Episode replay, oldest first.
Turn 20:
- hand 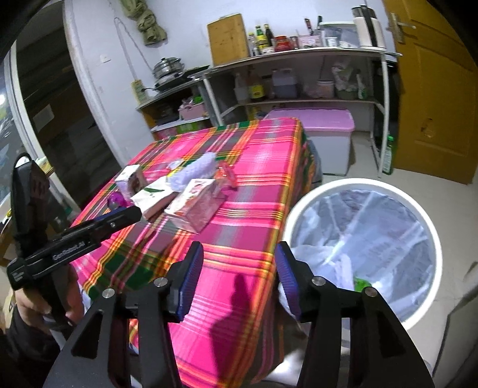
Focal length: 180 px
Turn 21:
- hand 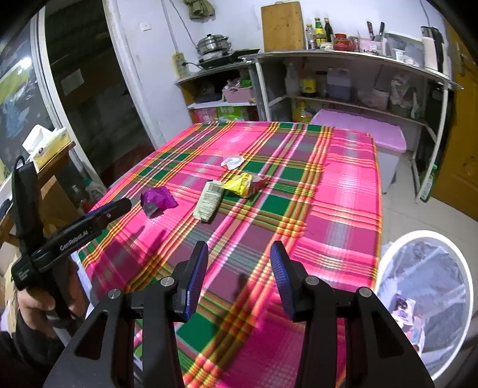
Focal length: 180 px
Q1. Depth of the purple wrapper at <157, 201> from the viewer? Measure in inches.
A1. 11.4 in

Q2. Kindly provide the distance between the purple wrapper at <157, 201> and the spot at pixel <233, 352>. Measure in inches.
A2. 9.9 in

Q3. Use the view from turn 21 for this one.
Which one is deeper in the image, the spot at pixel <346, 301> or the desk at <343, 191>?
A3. the desk at <343, 191>

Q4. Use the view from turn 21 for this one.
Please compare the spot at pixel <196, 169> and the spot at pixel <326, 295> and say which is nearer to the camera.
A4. the spot at pixel <326, 295>

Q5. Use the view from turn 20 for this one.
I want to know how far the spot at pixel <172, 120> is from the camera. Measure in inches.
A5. 52.9 in

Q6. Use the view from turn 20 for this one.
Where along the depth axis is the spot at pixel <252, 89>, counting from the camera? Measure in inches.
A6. 44.2 in

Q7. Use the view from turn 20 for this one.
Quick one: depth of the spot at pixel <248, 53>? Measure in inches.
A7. 39.9 in

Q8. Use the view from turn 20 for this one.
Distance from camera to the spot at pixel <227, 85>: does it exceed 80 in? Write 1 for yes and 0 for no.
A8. 0

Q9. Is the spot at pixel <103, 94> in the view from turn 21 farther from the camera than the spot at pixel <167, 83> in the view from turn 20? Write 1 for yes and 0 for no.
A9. 1

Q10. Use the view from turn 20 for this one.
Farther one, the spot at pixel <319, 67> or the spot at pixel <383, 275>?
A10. the spot at pixel <319, 67>

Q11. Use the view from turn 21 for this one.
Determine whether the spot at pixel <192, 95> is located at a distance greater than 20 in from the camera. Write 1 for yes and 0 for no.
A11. 1

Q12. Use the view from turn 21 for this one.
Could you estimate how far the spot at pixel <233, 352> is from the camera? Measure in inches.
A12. 5.1 in

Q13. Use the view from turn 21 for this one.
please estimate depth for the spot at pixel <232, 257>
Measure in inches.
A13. 8.3 in

